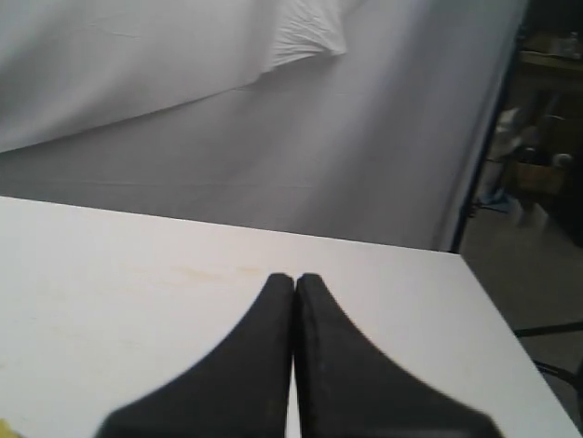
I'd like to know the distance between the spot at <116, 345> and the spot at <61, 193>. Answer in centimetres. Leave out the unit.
100.3

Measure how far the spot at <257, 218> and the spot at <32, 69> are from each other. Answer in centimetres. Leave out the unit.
69.3

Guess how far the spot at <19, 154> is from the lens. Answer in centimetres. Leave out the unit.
125.8

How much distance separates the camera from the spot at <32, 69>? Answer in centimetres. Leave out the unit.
114.8

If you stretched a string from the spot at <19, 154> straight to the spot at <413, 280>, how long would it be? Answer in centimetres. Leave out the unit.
112.8

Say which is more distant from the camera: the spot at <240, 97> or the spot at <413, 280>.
spot at <240, 97>

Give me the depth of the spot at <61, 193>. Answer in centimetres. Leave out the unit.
130.7

